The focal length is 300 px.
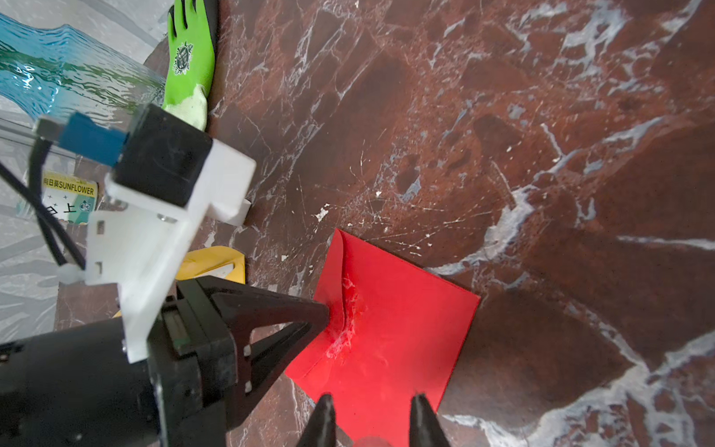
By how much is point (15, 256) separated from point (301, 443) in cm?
87.9

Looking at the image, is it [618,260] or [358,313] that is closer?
[618,260]

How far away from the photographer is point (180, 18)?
1.384 ft

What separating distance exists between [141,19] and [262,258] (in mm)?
511

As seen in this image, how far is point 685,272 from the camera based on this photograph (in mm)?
114

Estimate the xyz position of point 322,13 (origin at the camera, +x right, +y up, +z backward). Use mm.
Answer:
(-31, 178, -282)

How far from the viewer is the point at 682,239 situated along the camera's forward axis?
4.60 inches

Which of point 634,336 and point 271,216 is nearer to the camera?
point 634,336

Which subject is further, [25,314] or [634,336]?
[25,314]

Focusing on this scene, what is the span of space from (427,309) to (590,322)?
0.08m

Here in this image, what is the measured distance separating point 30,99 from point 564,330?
0.56 meters

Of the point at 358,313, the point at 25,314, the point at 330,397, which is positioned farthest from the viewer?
the point at 25,314

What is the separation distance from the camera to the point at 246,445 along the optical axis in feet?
0.79

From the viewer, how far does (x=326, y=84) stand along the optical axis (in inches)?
10.31

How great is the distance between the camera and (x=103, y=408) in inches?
4.65

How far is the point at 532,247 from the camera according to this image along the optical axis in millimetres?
148

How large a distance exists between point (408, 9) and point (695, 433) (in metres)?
0.27

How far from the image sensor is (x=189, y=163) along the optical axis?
126mm

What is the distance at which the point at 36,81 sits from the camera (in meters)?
0.36

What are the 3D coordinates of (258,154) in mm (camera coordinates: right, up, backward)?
(-97, 62, -301)

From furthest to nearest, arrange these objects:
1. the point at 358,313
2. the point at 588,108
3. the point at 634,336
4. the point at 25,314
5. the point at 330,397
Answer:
the point at 25,314
the point at 358,313
the point at 588,108
the point at 634,336
the point at 330,397

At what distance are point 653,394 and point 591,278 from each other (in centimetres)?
4.6

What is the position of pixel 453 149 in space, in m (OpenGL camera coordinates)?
(0.059, 0.042, -0.183)
